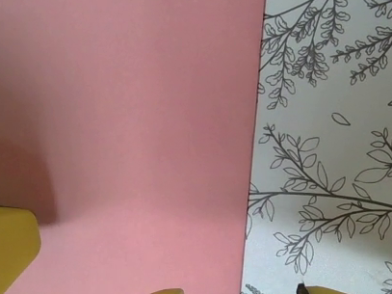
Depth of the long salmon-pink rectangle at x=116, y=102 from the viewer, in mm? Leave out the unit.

133

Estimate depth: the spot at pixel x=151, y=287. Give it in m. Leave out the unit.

0.139

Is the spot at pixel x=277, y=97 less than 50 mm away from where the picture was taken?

nope

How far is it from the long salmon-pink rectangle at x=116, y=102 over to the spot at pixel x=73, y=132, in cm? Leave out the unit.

2.0

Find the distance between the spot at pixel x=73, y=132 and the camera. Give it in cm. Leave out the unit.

13.9

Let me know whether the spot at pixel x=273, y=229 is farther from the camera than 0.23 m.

nope

